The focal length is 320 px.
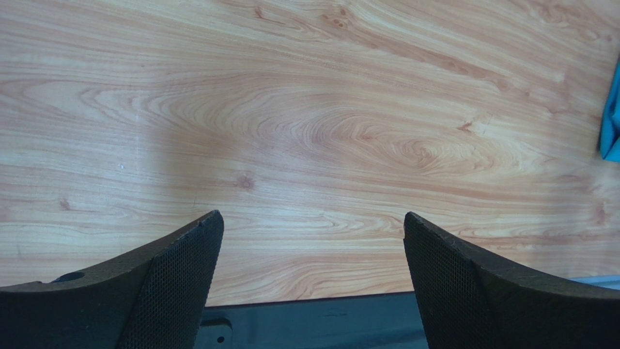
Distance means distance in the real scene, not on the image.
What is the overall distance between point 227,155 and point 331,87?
0.11 meters

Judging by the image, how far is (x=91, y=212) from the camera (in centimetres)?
23.4

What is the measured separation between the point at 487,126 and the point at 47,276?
457mm

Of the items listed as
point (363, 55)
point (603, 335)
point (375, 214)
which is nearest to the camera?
point (603, 335)

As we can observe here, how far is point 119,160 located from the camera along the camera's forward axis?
235mm

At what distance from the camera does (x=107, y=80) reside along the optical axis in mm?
224

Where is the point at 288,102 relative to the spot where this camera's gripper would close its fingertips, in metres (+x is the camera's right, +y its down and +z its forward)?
(-0.022, -0.086, 0.130)

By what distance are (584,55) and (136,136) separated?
562 mm

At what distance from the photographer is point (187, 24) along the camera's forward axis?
0.24 m

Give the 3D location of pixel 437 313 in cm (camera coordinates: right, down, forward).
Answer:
(4.2, 4.6, 10.7)

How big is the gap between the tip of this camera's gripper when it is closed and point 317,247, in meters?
0.17

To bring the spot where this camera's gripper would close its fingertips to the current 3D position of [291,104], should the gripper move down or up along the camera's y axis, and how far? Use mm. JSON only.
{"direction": "up", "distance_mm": 84}

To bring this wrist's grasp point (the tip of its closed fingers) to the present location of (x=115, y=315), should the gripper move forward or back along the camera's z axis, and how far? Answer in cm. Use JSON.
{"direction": "back", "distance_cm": 8.1}

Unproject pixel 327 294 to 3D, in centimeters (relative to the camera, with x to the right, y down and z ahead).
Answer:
(1.4, 12.3, 33.1)

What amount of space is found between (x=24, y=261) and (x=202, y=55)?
0.649 ft

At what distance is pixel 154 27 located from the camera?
0.753 feet

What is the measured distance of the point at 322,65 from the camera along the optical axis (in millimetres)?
285

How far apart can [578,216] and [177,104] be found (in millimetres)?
594

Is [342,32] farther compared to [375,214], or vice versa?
[375,214]

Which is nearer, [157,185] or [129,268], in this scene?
[129,268]

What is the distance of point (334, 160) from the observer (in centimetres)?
30.7

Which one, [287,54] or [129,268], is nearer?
[129,268]

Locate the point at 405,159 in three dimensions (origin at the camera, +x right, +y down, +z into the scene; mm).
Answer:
(99, -20, 340)

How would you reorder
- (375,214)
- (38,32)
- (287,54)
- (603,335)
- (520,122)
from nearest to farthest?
(603,335) < (38,32) < (287,54) < (375,214) < (520,122)

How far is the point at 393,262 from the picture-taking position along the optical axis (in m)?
0.36

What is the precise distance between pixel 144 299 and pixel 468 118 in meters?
0.38

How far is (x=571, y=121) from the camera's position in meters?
0.45
